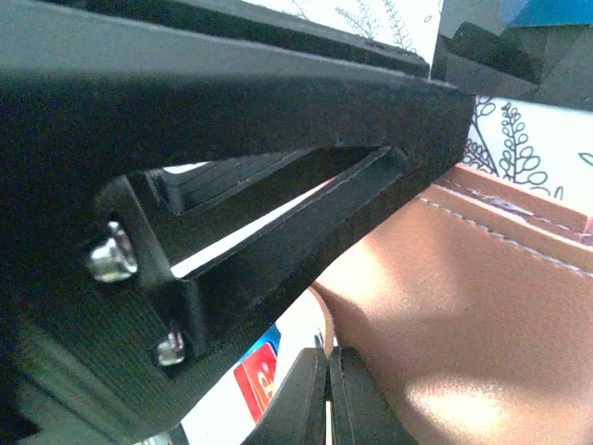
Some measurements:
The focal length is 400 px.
Operator: What's the camera's distance to the point at (x=254, y=247)?
Robot: 0.076 m, roughly.
Operator: How much distance separates the camera from the point at (x=585, y=197)?
Robot: Roughly 0.065 m from the viewpoint.
Operator: Based on this photo, what's the distance between the point at (x=254, y=247) and the point at (x=183, y=320)?
Robot: I get 0.018 m.
Operator: Tell me how far it is between the point at (x=433, y=154) and the point at (x=473, y=362).
Robot: Approximately 0.043 m.
Operator: Could you tell me how far apart the point at (x=340, y=416) and the point at (x=585, y=197) really are?
Robot: Around 0.056 m, point to point.
Operator: Could you estimate how far the point at (x=183, y=320) is from the camera?
Robot: Close to 0.067 m.
Operator: Is the separation between the point at (x=433, y=154) and the camera under 0.1 m?
Robot: yes
Operator: For this image, is the point at (x=340, y=416) less than 0.04 m away from the camera?
Robot: no
